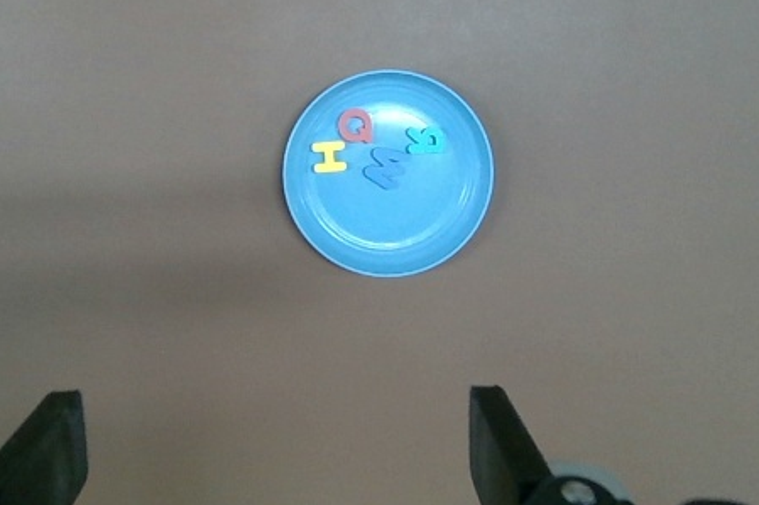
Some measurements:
The width across the blue plate works out to 19.6 cm.
Seen from the camera, the blue plate lies at a depth of 62.8 cm.
The picture puts the red round uppercase letter at a depth of 62.6 cm.
